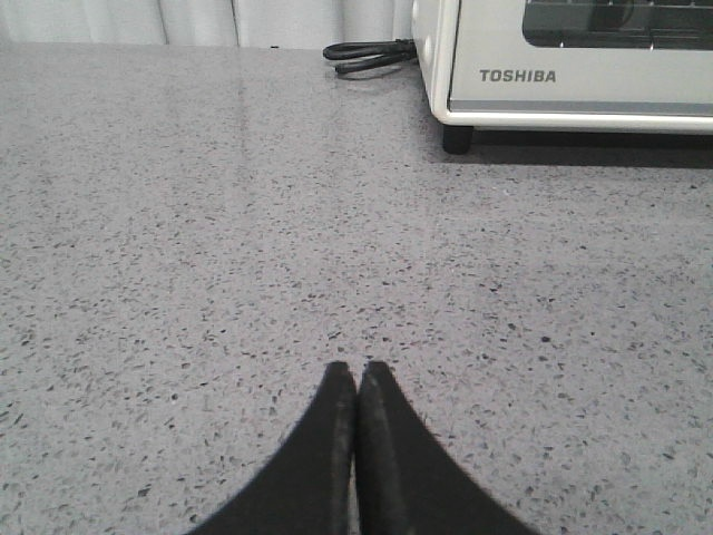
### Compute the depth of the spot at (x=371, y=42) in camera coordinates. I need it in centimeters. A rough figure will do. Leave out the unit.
53

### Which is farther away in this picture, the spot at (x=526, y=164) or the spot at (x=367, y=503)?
spot at (x=526, y=164)

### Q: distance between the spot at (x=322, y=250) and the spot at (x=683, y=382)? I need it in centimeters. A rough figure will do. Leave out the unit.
15

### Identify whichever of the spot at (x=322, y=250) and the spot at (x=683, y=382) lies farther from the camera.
spot at (x=322, y=250)

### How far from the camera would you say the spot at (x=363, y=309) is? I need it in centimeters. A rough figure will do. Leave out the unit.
22

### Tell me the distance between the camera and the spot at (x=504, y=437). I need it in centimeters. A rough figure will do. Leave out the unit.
17

